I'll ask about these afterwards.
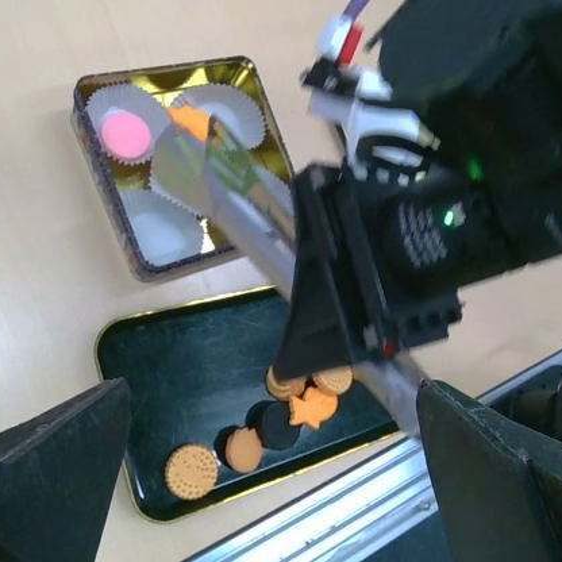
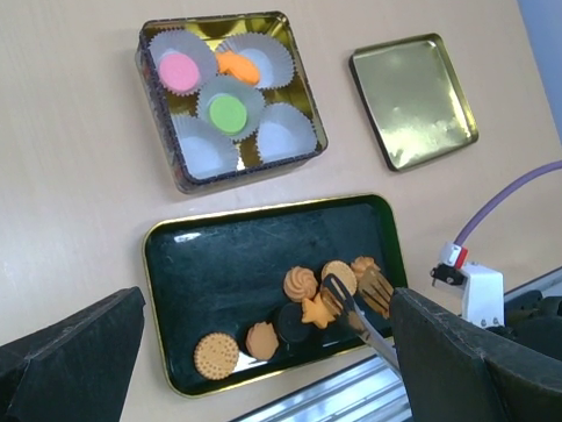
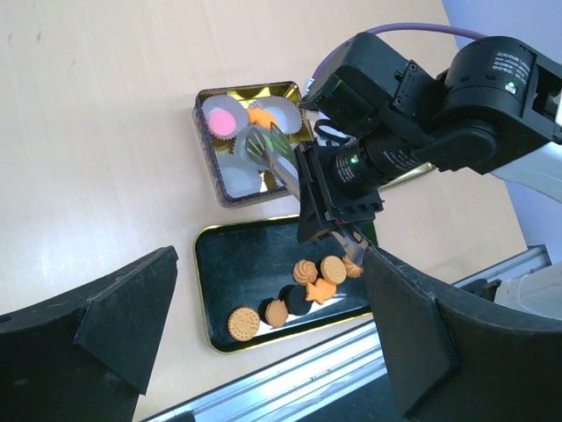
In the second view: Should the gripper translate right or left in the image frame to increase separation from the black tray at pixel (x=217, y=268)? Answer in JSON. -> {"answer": "right"}
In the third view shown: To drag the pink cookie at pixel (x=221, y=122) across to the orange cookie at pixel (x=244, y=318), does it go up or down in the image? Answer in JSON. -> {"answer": "down"}
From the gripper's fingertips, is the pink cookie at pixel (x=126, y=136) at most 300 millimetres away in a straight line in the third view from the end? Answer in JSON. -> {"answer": false}
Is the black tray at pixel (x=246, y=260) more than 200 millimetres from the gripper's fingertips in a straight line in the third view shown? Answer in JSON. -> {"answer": true}
